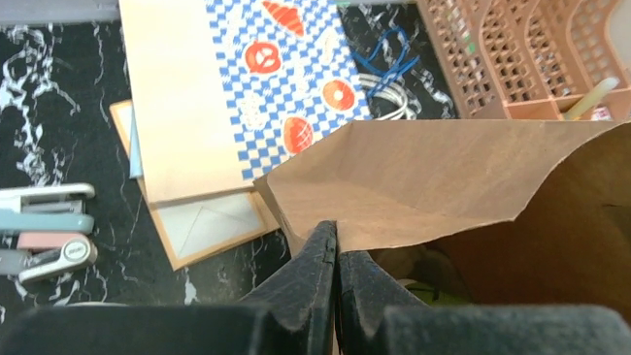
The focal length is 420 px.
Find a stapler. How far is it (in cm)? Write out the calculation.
Position in the image: (12, 210)
Opposite edges: (30, 187), (30, 230)
Size in the image = 230 - 187 = 43 px
True size ≈ 4.2 cm
Distance = focal length × true size / size in the image = 420 × 4.2 / 43 = 41.0 cm
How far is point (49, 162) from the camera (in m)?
0.450
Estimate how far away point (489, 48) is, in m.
0.666
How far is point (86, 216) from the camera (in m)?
0.420
